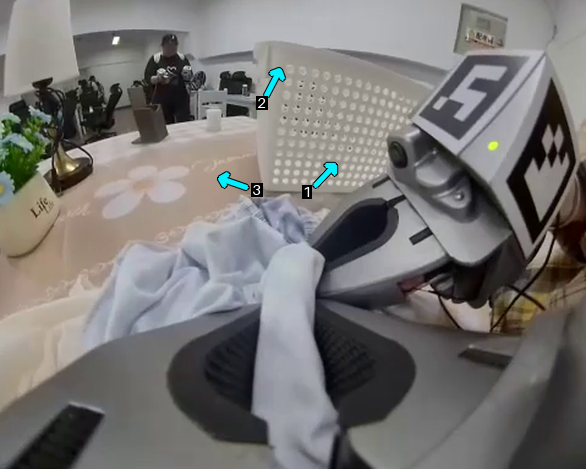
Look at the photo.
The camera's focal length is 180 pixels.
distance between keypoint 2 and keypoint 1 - 0.16 metres
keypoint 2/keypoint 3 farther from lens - Keypoint 3
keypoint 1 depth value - 0.28 metres
